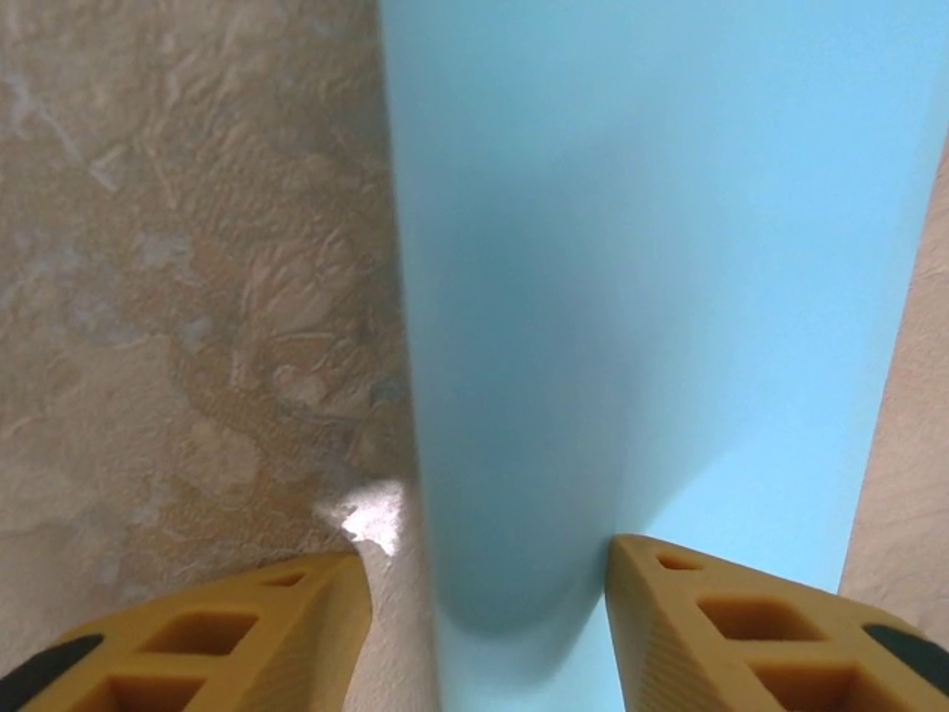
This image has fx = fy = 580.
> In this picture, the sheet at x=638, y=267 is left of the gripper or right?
Right
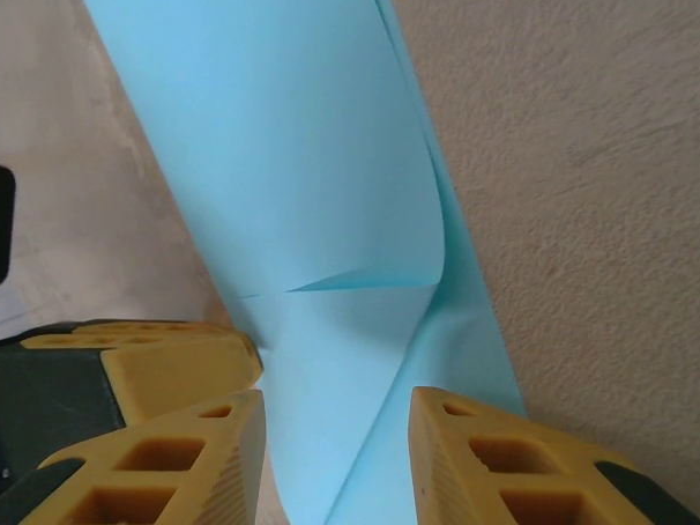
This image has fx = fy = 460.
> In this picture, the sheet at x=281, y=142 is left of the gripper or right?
Left
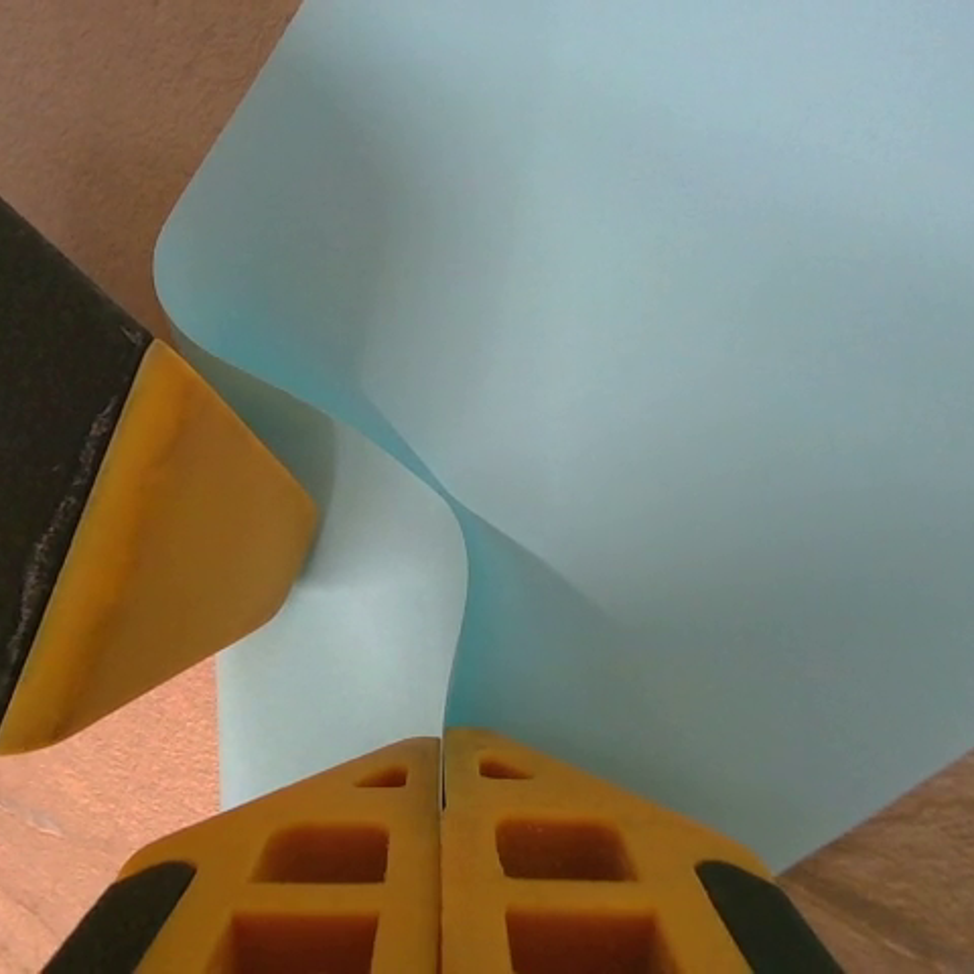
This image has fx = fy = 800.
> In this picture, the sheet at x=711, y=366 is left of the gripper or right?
Right
